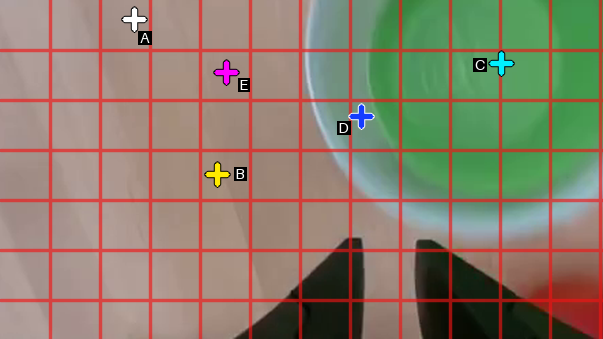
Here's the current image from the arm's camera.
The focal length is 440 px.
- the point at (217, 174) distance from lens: 261mm
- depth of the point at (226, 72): 250mm
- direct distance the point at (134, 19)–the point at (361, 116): 139mm
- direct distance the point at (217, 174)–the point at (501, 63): 169mm
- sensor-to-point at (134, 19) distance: 250mm
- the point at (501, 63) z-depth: 225mm
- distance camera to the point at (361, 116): 197mm
